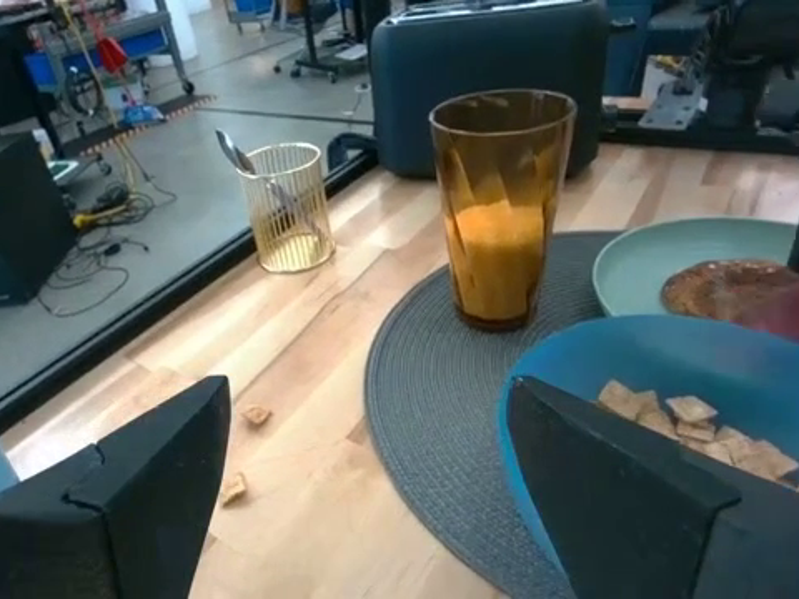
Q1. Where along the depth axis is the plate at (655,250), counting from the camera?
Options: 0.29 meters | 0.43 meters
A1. 0.43 meters

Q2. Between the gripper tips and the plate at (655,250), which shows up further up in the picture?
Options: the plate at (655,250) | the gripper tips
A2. the plate at (655,250)

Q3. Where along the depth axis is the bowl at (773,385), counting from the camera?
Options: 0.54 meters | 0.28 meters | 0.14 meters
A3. 0.28 meters

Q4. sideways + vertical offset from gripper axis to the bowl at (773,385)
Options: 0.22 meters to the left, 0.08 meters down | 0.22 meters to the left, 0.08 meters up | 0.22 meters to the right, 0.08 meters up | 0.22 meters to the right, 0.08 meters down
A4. 0.22 meters to the right, 0.08 meters down

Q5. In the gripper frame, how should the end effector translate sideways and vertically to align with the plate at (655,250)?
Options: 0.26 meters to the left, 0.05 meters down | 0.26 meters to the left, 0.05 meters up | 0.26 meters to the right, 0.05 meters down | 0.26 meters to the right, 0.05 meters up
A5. 0.26 meters to the right, 0.05 meters down

